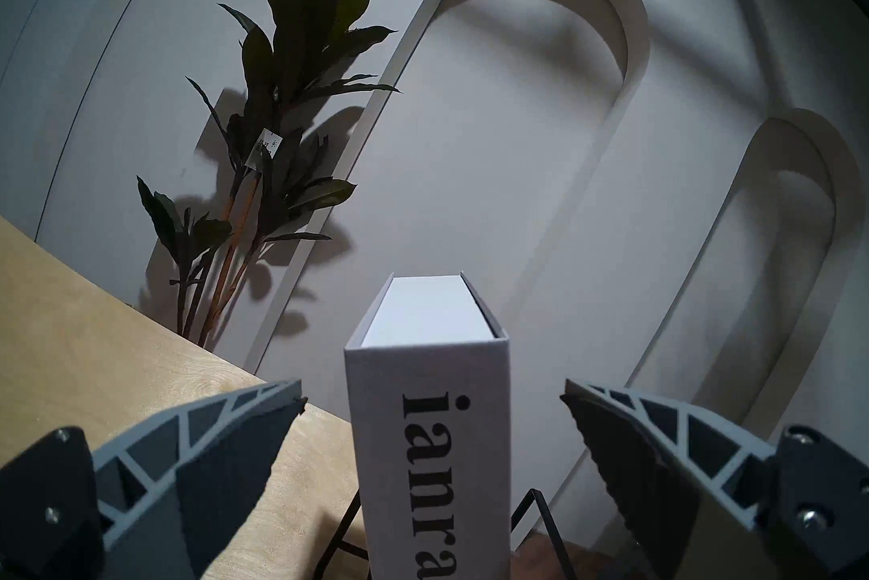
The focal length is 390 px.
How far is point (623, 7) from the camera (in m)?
1.363
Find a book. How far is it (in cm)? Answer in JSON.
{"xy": [429, 352], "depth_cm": 10.4}
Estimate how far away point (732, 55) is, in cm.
127.8
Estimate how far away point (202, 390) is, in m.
0.386
